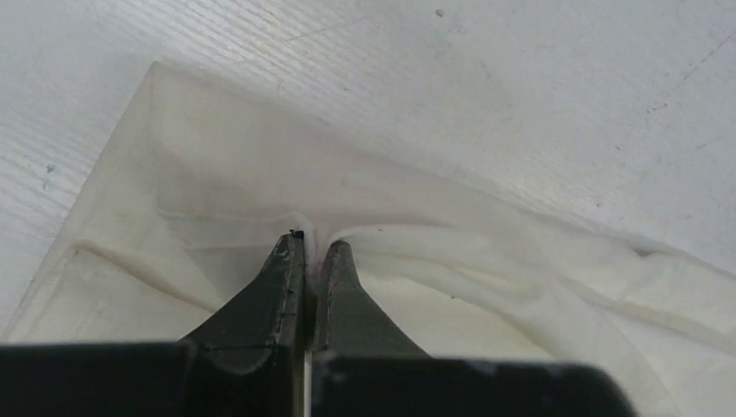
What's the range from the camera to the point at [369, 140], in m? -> The camera is 0.204 m from the point at [369, 140].
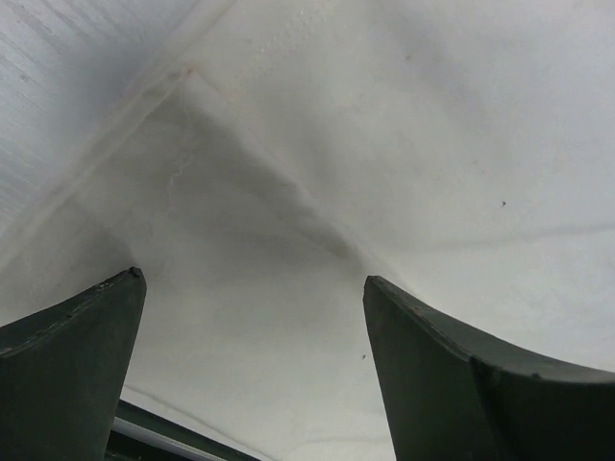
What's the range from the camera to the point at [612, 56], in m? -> The camera is 0.151 m from the point at [612, 56].
